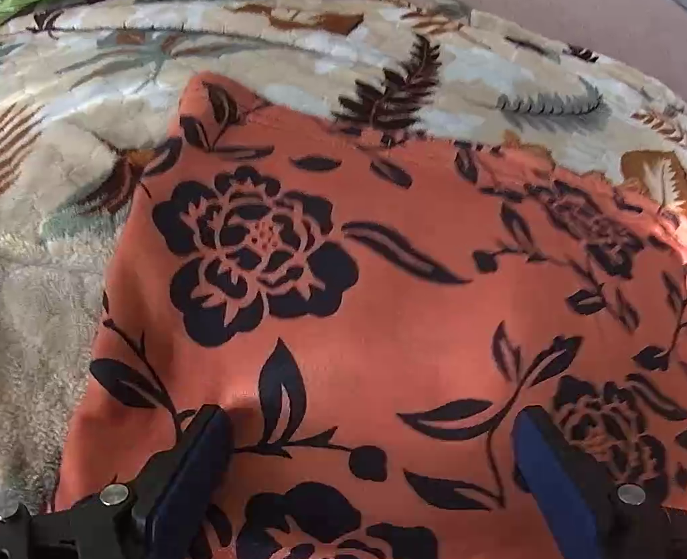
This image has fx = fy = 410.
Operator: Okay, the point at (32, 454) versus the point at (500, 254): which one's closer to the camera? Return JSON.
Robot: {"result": "point at (32, 454)"}
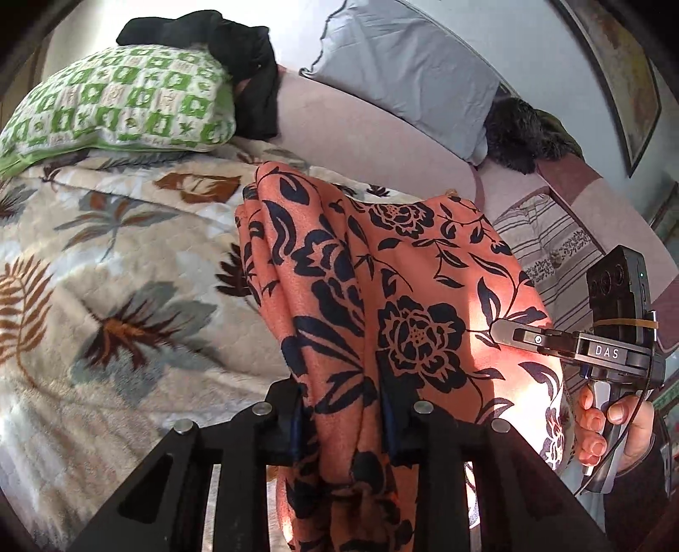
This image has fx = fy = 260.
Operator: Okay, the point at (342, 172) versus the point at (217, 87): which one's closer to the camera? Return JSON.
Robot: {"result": "point at (217, 87)"}
